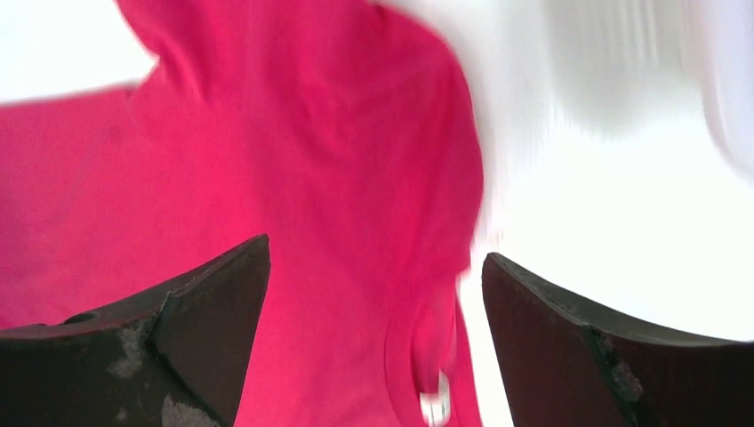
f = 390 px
How much do the fingers need to go left or right to get in line with the cloth at [292, 133]? Roughly is fine. Answer in a sentence. With respect to the gripper tips, the lateral displacement of the cloth at [292, 133] is 5 centimetres to the left.
how far away is the cloth at [292, 133] from the camera in this shot
Roughly is fine. Answer in a sentence. The cloth at [292, 133] lies at roughly 25 centimetres from the camera.
